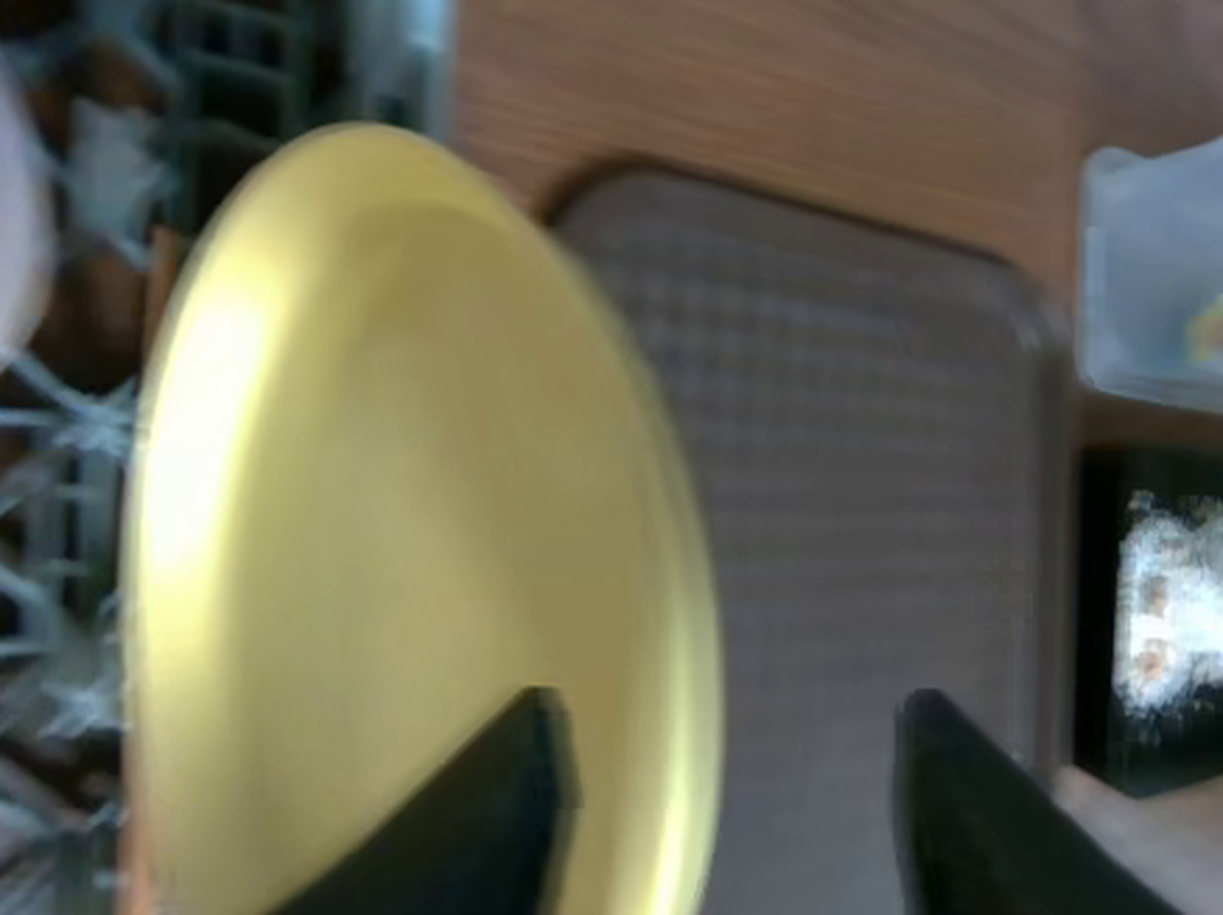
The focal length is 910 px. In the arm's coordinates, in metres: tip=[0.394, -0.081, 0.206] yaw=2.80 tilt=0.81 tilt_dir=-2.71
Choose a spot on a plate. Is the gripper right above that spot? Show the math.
Plate: at (376, 499)
Where the gripper would land: (358, 601)
Gap right in the image ≈ 0.002 m
Gap up in the image ≈ 0.023 m
Image right, in the arm's axes = (cos(yaw), sin(yaw)) = (cos(2.80), sin(2.80)) = (-0.942, 0.335)
Image up, in the arm's axes = (-sin(yaw), cos(yaw)) = (-0.335, -0.942)
Move = gap right × image right + gap up × image up = 0.002 × (-0.942, 0.335) + 0.023 × (-0.335, -0.942) = (-0.010, -0.021) m
New position = tip + move = (0.394, -0.081) + (-0.010, -0.021) = (0.384, -0.102) m
Distance to move = √((-0.010)² + (-0.021)²) = 0.023 m
Lined up (within 0.02 m)? 0.023 ≥ 0.02, so no
